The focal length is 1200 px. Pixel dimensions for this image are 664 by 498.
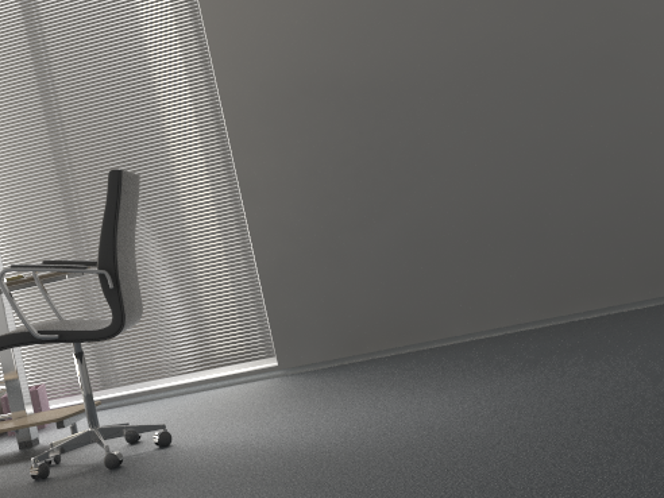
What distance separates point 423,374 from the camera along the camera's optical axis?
4952 mm

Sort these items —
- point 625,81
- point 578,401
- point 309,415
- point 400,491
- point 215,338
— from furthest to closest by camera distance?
point 215,338, point 625,81, point 309,415, point 578,401, point 400,491

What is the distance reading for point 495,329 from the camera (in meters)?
5.69

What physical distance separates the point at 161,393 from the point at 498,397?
247cm

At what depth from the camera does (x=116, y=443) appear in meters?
4.89

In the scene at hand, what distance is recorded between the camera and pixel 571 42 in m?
5.54

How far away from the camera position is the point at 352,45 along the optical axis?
5.75 metres

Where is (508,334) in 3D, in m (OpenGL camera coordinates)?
(0.82, -0.39, -5.65)

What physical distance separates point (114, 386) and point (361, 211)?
5.26ft

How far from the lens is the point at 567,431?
3323 mm

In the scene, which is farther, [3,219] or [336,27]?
[3,219]

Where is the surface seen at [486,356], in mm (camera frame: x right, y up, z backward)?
(642, -447, -5061)

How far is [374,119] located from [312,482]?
272 centimetres

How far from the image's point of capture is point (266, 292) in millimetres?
5932

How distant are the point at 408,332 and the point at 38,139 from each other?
85.7 inches

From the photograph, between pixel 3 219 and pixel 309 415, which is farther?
pixel 3 219

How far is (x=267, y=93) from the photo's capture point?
5.86 m

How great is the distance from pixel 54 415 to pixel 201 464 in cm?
136

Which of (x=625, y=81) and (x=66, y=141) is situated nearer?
(x=625, y=81)

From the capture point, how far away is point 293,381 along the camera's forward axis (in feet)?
18.5

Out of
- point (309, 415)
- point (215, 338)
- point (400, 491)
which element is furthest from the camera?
point (215, 338)

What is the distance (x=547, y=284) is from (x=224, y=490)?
256 centimetres

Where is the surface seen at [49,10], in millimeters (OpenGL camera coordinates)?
(-1479, 1247, -6144)
